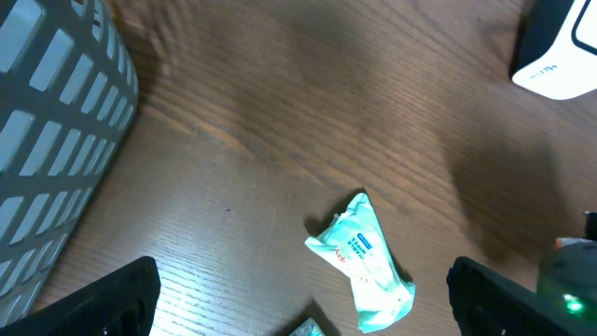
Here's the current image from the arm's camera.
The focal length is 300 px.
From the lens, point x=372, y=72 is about 13 in away.
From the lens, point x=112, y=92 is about 7 in away.
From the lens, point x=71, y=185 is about 7 in away.
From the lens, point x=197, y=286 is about 11 in away.
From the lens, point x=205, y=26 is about 12 in away.
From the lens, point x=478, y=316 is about 3 in away.
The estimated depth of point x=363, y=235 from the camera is 11 in.
